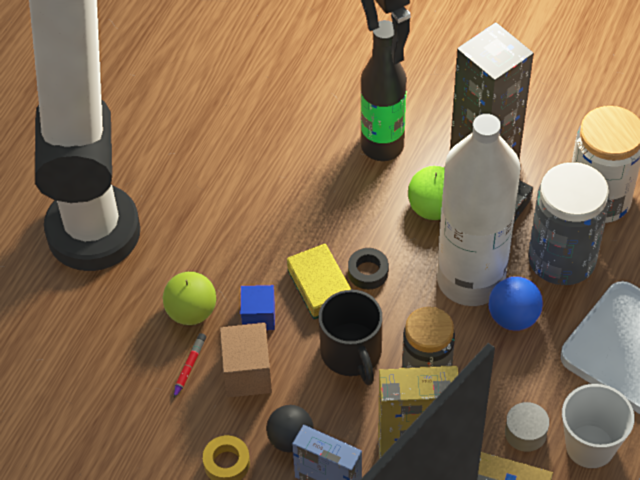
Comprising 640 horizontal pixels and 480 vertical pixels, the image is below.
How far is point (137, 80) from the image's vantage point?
7.347 ft

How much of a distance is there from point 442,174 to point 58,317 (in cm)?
52.7

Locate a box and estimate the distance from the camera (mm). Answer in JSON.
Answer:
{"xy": [492, 85], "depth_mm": 1953}

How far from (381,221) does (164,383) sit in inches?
14.39

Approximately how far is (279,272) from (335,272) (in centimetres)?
8.1

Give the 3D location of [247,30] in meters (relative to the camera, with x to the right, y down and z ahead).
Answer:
(-0.105, -0.304, 2.289)

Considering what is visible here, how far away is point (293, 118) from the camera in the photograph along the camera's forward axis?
7.196 feet

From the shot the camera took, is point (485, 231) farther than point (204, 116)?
No

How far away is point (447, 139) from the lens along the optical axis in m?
2.166

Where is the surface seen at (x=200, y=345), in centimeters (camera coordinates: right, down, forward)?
(-14.9, 13.2, 197.5)

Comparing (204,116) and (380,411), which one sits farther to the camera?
(204,116)

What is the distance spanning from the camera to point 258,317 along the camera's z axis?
197.1 cm

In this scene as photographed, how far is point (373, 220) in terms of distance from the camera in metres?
2.091

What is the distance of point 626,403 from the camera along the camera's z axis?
183.9 cm

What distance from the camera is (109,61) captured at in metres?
2.261

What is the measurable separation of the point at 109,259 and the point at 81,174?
0.174 m

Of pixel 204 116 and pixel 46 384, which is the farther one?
pixel 204 116

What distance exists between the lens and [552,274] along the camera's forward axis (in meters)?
2.005

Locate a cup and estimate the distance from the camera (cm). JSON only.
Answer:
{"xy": [596, 424], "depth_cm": 190.1}
